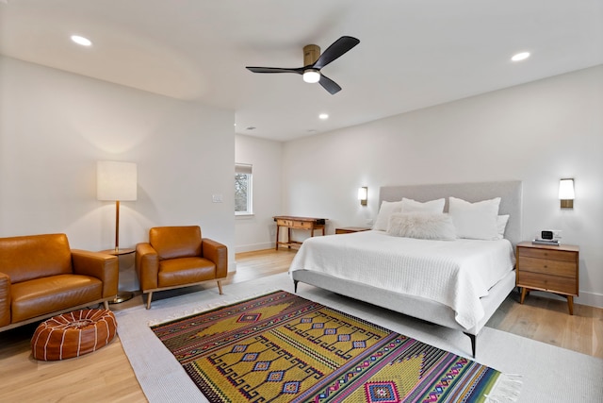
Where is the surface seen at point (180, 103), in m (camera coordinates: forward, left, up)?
(4.16, 1.80, 1.46)

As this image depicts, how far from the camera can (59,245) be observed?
2928 millimetres

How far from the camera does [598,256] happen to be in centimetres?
310

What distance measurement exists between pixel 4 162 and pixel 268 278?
326 centimetres

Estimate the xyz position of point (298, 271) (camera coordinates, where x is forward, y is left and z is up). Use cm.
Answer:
(356, 4, -89)

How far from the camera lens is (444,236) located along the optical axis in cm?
338

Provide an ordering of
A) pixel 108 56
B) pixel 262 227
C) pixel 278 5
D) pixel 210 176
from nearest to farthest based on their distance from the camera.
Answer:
pixel 278 5 < pixel 108 56 < pixel 210 176 < pixel 262 227

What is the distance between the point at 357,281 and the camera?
114 inches

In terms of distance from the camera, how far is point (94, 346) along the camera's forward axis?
219 centimetres

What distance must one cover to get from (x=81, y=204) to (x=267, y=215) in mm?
3914

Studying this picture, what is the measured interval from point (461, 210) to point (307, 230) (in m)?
3.40

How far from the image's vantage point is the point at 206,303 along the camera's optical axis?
10.6 feet

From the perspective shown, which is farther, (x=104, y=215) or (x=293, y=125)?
(x=293, y=125)

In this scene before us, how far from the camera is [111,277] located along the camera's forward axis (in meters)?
2.76

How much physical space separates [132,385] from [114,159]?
2786 millimetres

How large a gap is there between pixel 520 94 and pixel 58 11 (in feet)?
16.1

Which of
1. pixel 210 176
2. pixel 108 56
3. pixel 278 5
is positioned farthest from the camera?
pixel 210 176

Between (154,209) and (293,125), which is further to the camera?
(293,125)

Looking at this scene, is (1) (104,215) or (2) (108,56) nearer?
(2) (108,56)

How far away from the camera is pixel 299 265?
11.5 ft

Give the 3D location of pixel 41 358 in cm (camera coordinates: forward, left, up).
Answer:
(206, 191, -115)

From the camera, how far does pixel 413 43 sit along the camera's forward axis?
263 centimetres

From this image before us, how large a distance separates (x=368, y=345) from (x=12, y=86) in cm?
432
